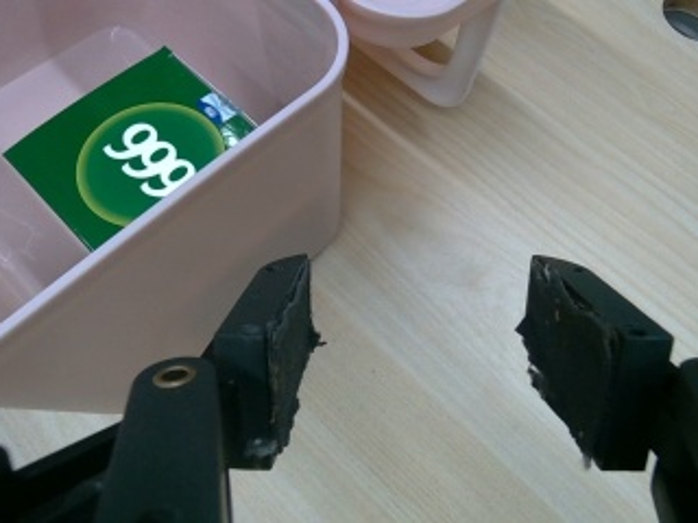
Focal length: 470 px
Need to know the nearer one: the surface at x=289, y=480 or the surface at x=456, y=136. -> surface at x=289, y=480
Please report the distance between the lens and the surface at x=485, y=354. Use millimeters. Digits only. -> 232
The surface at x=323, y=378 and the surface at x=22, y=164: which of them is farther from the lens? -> surface at x=323, y=378
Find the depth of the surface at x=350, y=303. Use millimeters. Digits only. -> 242
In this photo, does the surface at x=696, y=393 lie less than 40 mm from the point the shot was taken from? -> No.
